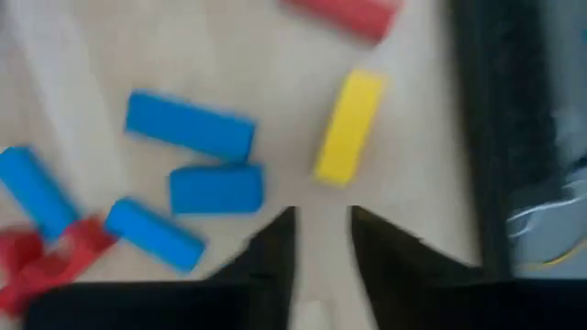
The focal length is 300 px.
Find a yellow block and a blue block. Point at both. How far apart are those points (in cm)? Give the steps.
Yellow block: pixel (363, 87), depth ≈ 19.6 cm
Blue block: pixel (180, 123), depth ≈ 20.9 cm
Offset across the image ≈ 12.8 cm
Depth offset = 20.9 - 19.6 = 1.3 cm
Straight-line distance = √(offset across the image² + depth offset²) = √(12.8² + 1.3²) = 12.9 cm
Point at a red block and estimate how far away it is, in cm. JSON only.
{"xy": [365, 16], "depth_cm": 18.7}
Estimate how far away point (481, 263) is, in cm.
22.2
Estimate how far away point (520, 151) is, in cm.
19.8
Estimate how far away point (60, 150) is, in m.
0.236
